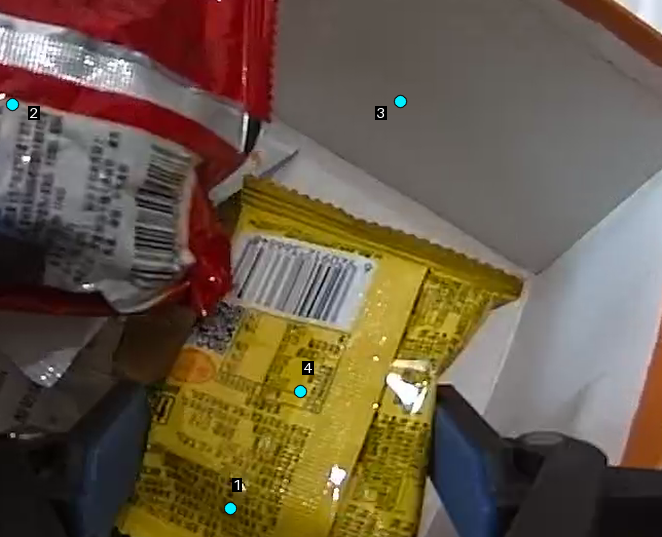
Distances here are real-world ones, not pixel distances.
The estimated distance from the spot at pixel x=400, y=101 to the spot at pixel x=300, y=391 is 120 mm.
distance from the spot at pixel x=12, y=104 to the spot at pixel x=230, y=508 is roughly 83 mm
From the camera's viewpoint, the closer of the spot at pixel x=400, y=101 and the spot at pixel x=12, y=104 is the spot at pixel x=12, y=104.
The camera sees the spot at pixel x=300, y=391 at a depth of 143 mm.
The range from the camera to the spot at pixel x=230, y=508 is 133 mm.
